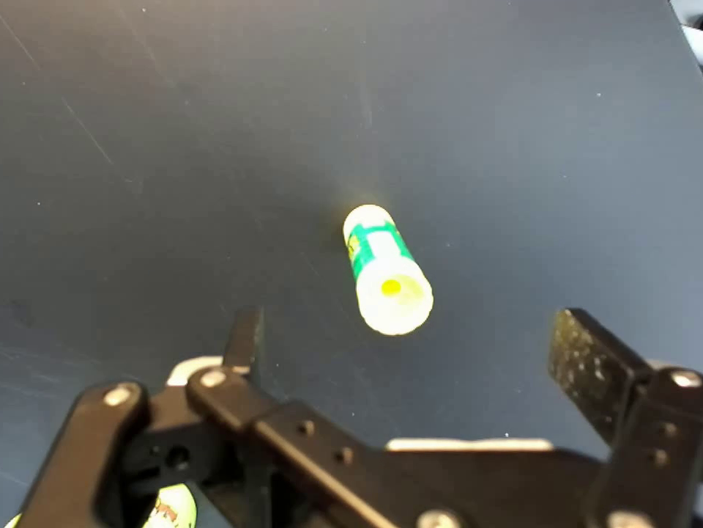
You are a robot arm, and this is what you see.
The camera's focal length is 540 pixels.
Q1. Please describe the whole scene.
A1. A white cylinder with a green label lies on a dark, lightly scratched surface. The black jaws of a gripper are spread apart along the bottom of the view, and part of a light green item with a printed picture peeks out at the lower left.

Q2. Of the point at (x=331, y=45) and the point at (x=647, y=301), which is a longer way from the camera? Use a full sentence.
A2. Comparing how far the point at (x=331, y=45) and the point at (x=647, y=301) are from the camera, the farther is the point at (x=647, y=301).

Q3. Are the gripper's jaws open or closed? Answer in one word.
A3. Open

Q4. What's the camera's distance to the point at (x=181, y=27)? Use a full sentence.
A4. Relative to the camera, the point at (x=181, y=27) sits at a depth of 28.8 centimeters.

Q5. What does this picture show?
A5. A small white and green tube, which looks like a glue stick, lies on a dark surface in front of a black robotic gripper.

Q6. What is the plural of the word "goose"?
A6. Geese

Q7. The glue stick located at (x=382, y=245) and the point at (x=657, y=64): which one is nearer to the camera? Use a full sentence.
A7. Between the glue stick located at (x=382, y=245) and the point at (x=657, y=64), the lens is nearest to the glue stick located at (x=382, y=245).

